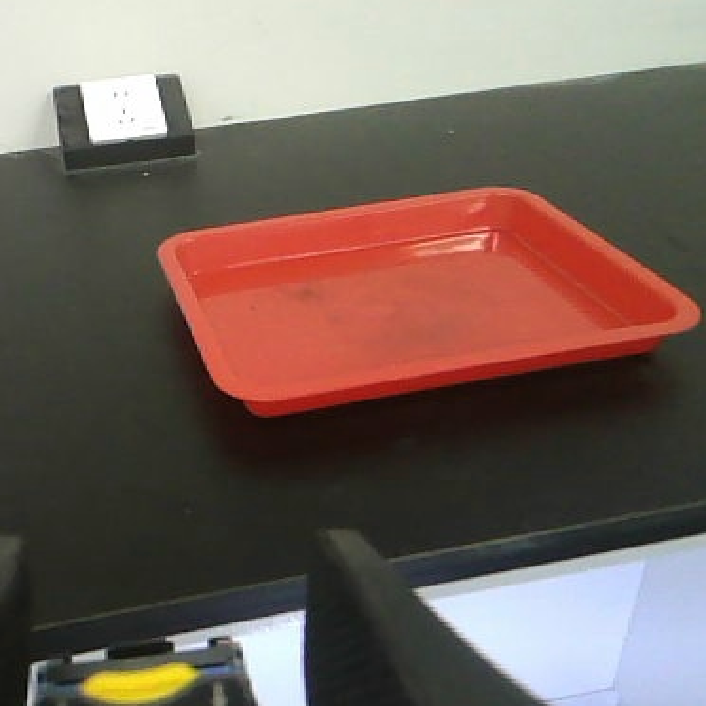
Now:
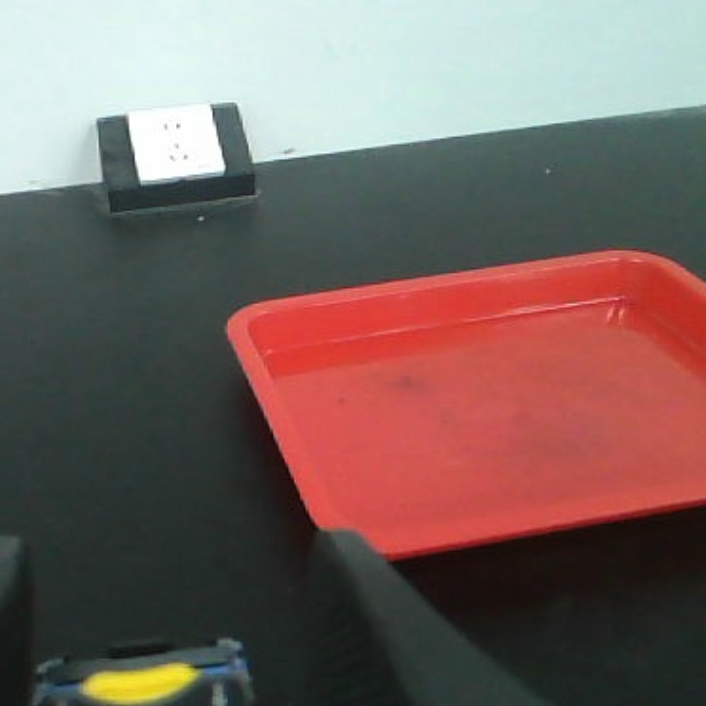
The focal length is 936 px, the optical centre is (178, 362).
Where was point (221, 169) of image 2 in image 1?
[163, 131]
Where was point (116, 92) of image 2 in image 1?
[70, 65]
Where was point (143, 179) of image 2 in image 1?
[95, 140]
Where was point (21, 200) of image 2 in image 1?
out of view
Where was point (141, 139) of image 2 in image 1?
[92, 105]
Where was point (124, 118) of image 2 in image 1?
[77, 87]
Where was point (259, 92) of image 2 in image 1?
[198, 65]
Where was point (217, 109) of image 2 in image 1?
[160, 79]
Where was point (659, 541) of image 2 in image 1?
[490, 397]
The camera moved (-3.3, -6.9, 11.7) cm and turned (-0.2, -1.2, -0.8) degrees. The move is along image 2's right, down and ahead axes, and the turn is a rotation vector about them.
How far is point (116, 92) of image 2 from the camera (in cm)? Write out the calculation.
Same point in image 1: (70, 65)
Lens distortion: small
Without the rotation = (70, 65) rotated by (0.2, 1.2, 0.8) degrees = (94, 61)
Disparity in y = 61 - 92 = -31 px
Pixels from centre = 61 - 362 = -301 px
Depth = (focal length * move down - pixels from centre * move ahead) / disparity = (936 * (-6.9) - (-301) * 11.7) / (-31) = (-6458.4 - (-3521.7)) / (-31) = -2936.7 / (-31) = 94.7 cm
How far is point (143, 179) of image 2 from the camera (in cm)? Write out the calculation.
Same point in image 1: (95, 140)
Lens distortion: small
Without the rotation = (95, 140) rotated by (0.2, 1.2, 0.8) degrees = (118, 136)
Disparity in y = 136 - 179 = -43 px
Pixels from centre = 136 - 362 = -226 px
Depth = (focal length * move down - pixels from centre * move ahead) / disparity = (936 * (-6.9) - (-226) * 11.7) / (-43) = (-6458.4 - (-2644.2)) / (-43) = -3814.2 / (-43) = 88.7 cm
